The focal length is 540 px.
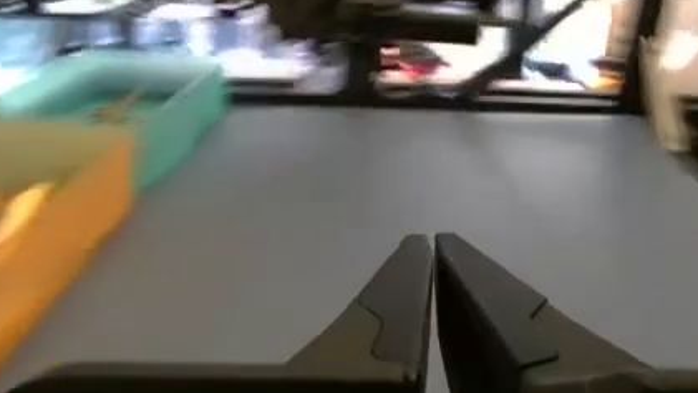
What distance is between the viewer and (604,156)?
1.889 ft

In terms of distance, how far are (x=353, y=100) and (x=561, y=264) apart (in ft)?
1.238

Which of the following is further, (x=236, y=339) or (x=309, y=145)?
(x=309, y=145)

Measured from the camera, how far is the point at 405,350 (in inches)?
2.42

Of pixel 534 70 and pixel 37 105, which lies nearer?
pixel 37 105

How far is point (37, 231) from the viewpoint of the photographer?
1.053 feet

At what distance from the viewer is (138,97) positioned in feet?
2.221

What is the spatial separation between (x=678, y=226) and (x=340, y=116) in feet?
1.272

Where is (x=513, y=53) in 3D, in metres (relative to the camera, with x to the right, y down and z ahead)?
(0.210, -0.182, 0.666)

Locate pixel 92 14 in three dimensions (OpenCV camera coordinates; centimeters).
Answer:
(-90.9, -64.8, 190.3)

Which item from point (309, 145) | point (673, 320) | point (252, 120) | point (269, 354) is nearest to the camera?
point (269, 354)

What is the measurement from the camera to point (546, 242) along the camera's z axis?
42.2 centimetres

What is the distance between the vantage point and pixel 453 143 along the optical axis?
59.9 centimetres

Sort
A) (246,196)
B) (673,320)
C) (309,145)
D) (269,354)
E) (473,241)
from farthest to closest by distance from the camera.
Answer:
(309,145) → (246,196) → (473,241) → (673,320) → (269,354)

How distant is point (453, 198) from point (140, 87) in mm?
428

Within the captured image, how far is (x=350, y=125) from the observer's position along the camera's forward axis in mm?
639

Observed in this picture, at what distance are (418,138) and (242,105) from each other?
238 mm

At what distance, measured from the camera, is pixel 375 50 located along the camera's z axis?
67.4 cm

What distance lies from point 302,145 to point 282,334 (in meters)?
0.289

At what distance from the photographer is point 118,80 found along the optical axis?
2.234 feet

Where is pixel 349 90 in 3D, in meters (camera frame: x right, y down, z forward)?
(0.001, -0.138, 0.690)

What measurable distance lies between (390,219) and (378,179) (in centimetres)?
7.5

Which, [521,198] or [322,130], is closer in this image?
[521,198]
